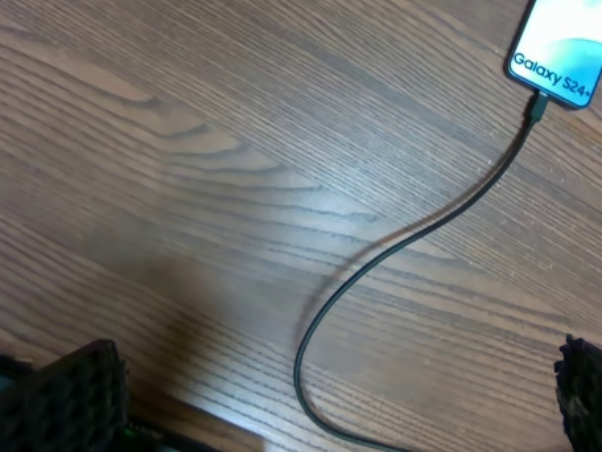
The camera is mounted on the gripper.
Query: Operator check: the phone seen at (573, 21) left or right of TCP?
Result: right
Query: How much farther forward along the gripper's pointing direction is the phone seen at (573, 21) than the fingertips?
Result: 299 millimetres
